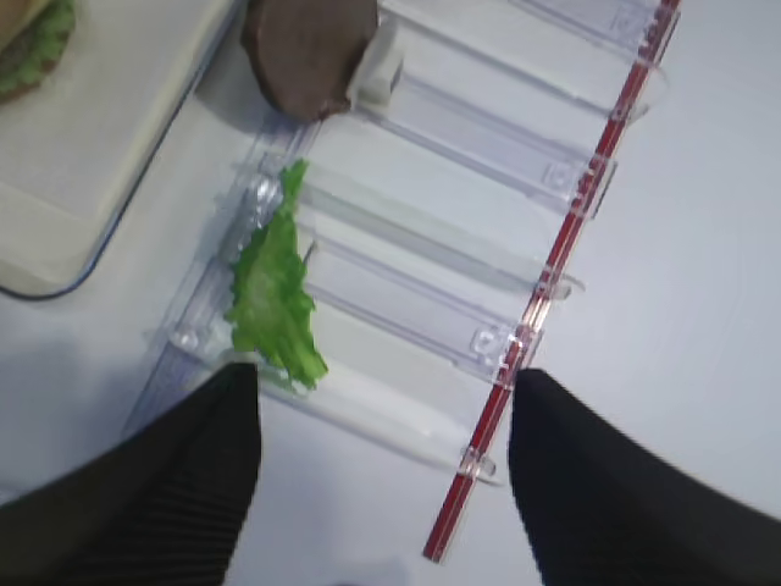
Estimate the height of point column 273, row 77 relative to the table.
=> Relative to the table, the height of point column 273, row 77 is 2.5 in.
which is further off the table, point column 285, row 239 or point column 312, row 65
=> The one that's higher is point column 285, row 239.
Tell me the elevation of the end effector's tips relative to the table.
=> The tool tip's height over the table is 8.2 in.
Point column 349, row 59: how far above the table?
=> Measured up from the table, point column 349, row 59 is at 1.2 in.
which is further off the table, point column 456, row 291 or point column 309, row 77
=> The one that's higher is point column 309, row 77.
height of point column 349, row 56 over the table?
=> Point column 349, row 56 is 1.3 in above the table.
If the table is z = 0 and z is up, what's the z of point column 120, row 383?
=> Measured up from the table, point column 120, row 383 is at 0.0 in.
